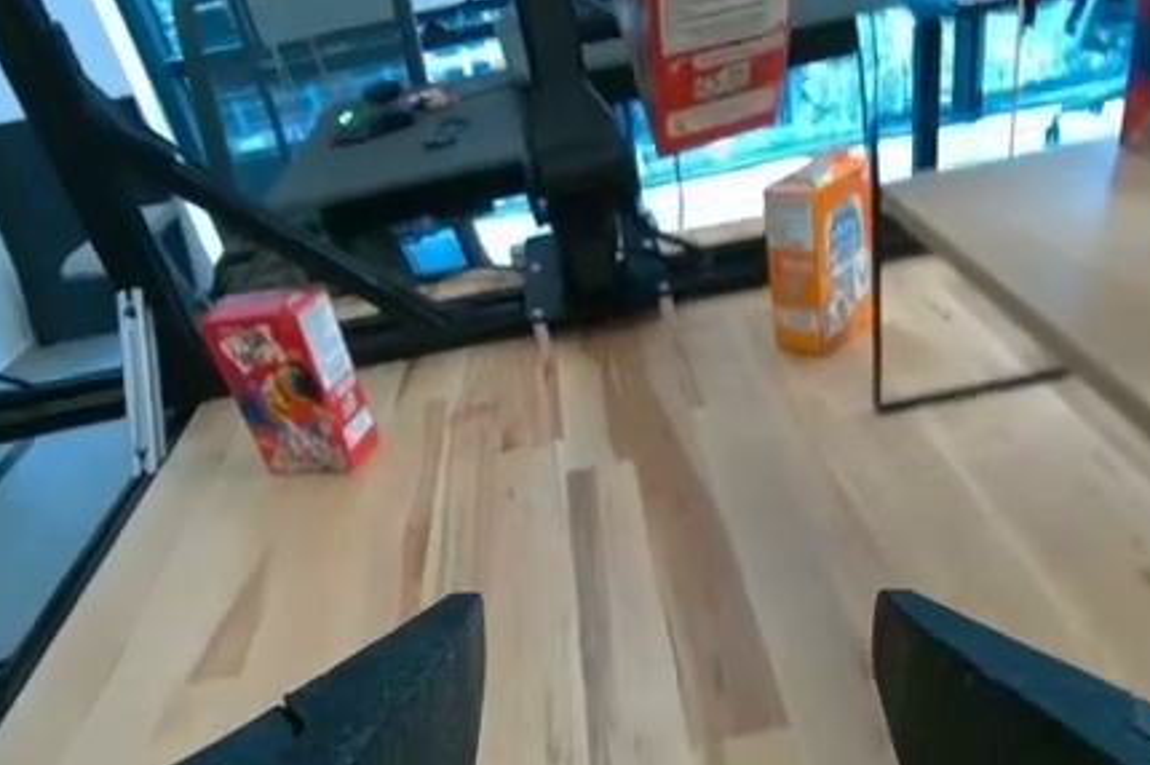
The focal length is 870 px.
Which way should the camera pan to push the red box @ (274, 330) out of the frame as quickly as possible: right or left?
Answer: right
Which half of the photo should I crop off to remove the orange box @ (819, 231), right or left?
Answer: right
